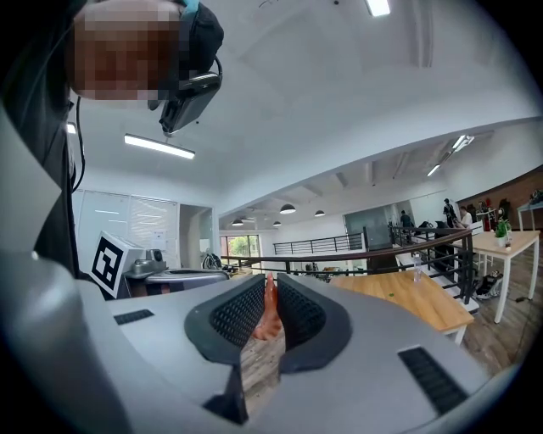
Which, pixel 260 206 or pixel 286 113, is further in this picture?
pixel 260 206

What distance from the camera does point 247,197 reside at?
96.51 inches

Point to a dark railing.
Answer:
(394, 249)

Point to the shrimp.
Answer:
[269, 318]

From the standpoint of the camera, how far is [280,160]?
2003mm

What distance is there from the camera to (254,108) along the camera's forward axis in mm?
1866

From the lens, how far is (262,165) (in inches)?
89.59

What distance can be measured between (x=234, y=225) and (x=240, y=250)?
7.003 ft

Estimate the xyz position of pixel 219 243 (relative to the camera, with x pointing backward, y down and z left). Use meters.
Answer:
(-2.952, 0.728, 1.264)

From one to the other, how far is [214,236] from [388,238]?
22.447ft

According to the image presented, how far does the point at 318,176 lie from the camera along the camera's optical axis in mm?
1598

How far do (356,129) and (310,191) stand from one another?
416.2cm

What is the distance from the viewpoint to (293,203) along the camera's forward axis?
6.18 metres

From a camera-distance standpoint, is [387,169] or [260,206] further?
[260,206]

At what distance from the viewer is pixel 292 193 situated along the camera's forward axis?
17.534 ft

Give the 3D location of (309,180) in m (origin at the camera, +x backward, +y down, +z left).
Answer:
(-1.720, -0.460, -0.530)

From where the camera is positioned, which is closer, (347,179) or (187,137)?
(187,137)

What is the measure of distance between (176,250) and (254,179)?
2.11 meters

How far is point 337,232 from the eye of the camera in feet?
18.70
